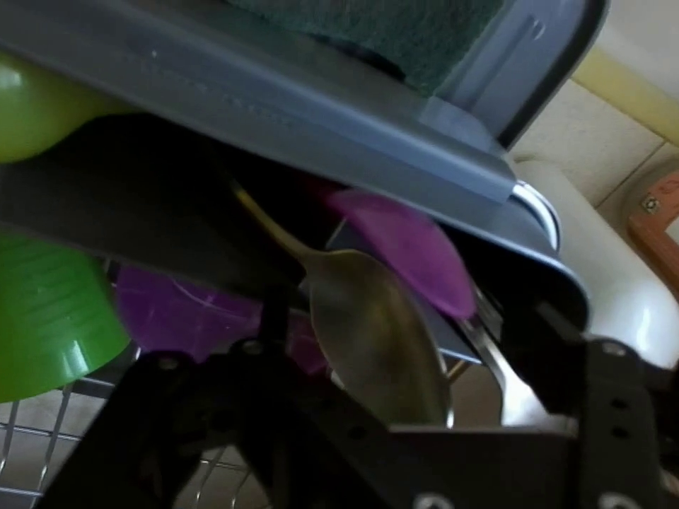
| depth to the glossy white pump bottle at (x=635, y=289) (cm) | 24 |
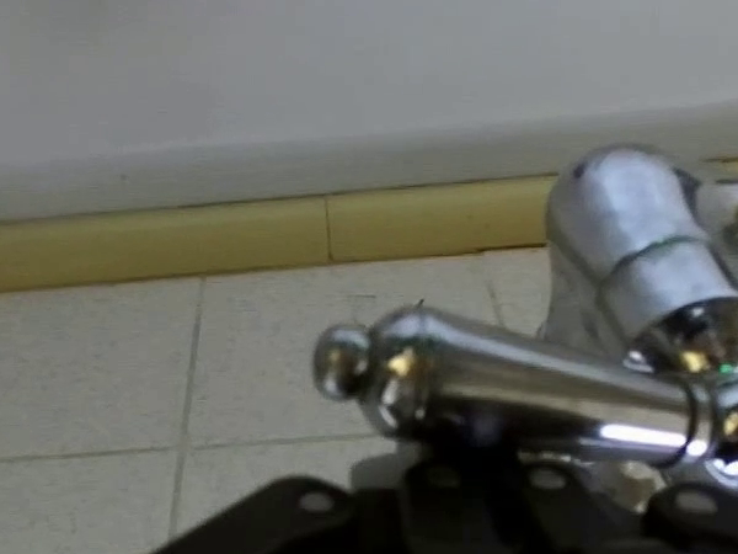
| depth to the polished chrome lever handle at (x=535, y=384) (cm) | 13 |
